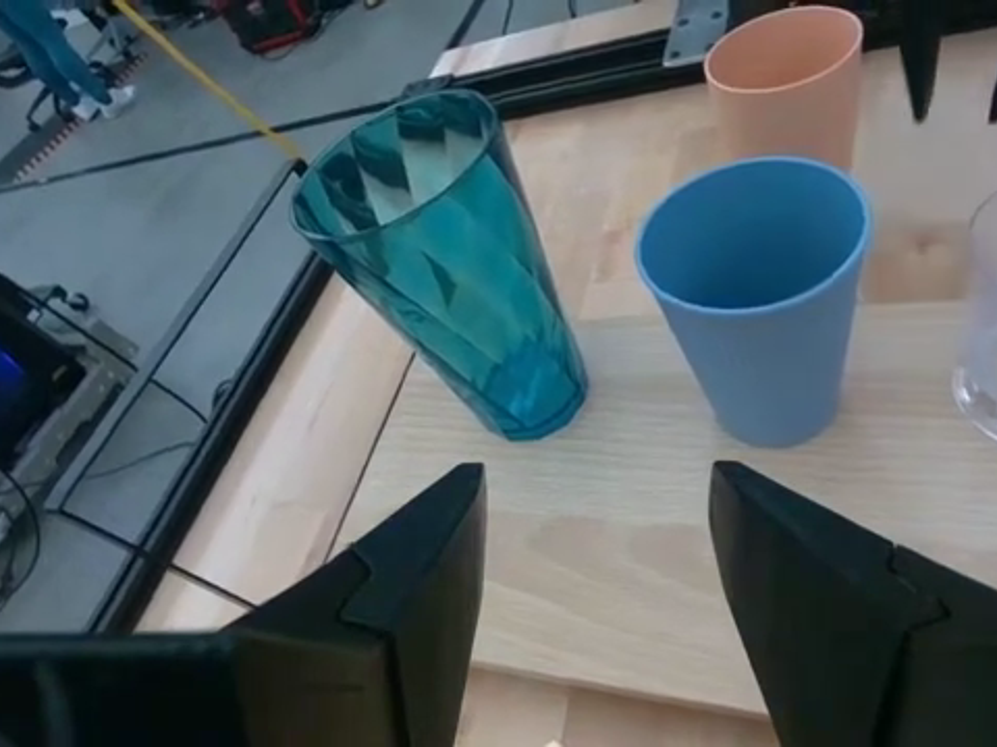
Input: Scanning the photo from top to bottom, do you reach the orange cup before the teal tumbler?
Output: Yes.
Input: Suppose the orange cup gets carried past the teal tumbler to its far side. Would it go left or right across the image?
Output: Left.
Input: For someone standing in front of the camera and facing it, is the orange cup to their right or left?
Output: Left.
